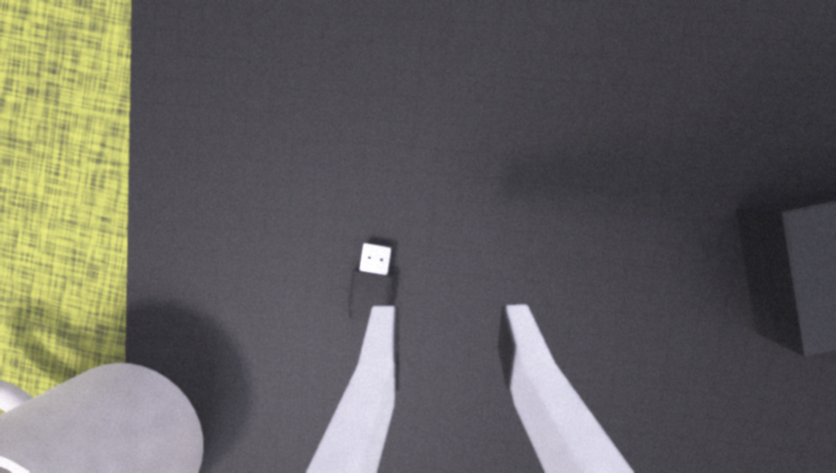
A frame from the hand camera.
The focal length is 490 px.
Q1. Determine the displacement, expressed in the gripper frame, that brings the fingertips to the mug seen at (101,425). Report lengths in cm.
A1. 12.9 centimetres left, 6.9 centimetres down and 2.5 centimetres forward

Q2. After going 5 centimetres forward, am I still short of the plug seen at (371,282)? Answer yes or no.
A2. yes

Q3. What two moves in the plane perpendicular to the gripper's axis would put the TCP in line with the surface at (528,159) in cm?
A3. 4.0 centimetres right and 0.9 centimetres up

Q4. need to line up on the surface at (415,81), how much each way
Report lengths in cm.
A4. 0.8 centimetres left and 3.8 centimetres up

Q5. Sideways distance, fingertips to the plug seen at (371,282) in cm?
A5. 2.7 centimetres left

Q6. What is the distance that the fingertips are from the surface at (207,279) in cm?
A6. 14.0 centimetres

